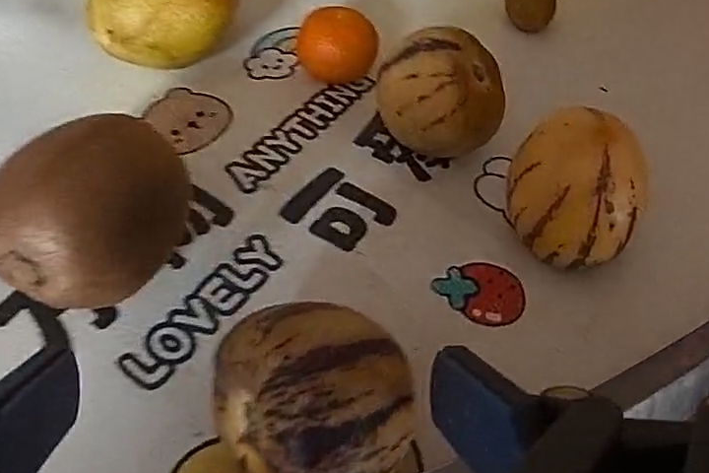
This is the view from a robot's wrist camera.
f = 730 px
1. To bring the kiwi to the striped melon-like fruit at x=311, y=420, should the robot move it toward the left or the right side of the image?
right
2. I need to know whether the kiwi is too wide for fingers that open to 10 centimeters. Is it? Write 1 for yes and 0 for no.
0
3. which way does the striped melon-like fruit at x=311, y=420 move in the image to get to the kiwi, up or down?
up
